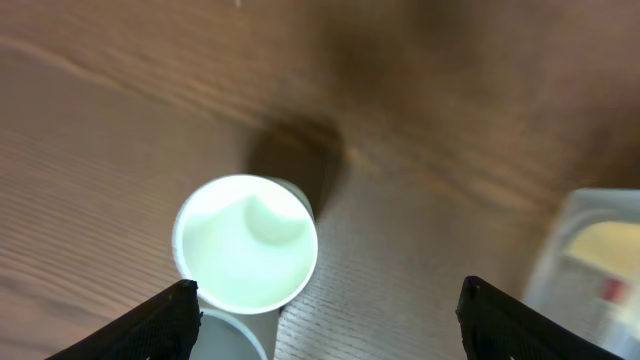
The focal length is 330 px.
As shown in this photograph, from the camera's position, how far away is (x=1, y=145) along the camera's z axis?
271mm

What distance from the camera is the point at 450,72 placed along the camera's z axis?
244 mm

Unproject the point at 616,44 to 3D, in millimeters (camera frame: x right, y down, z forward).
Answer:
(214, -99, 235)

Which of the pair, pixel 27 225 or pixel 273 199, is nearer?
pixel 273 199

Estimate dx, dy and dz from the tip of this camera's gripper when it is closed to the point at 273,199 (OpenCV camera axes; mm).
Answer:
(-37, -19, 155)

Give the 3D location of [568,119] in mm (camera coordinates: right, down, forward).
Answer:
(184, -46, 240)

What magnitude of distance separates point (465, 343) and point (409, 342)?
0.655ft

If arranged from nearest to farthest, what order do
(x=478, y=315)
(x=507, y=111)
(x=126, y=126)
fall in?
1. (x=478, y=315)
2. (x=507, y=111)
3. (x=126, y=126)

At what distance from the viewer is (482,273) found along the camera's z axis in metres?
0.25

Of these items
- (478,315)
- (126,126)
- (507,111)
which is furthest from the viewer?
(126,126)

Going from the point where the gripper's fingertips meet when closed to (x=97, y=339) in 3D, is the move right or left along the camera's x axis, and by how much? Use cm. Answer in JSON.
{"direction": "left", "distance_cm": 4.2}

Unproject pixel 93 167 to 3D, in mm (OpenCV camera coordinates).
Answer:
(-190, -11, 267)

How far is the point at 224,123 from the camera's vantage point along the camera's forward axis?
25.7 centimetres

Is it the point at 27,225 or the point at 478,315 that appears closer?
the point at 478,315

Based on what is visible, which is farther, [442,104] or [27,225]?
[27,225]

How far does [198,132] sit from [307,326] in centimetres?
18.0

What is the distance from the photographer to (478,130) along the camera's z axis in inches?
9.65

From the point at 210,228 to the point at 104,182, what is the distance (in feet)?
0.45

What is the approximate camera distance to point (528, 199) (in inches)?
9.69

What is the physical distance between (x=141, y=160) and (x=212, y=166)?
0.197 ft

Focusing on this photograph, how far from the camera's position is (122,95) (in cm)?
26.1

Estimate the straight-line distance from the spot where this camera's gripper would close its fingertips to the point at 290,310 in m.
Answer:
0.19

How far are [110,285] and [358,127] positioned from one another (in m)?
0.25

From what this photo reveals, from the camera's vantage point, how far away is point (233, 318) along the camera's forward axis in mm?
181

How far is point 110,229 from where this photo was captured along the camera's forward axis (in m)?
0.27

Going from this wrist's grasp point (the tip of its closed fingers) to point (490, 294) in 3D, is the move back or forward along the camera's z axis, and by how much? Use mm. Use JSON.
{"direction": "back", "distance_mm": 20}

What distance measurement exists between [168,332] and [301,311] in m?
0.20
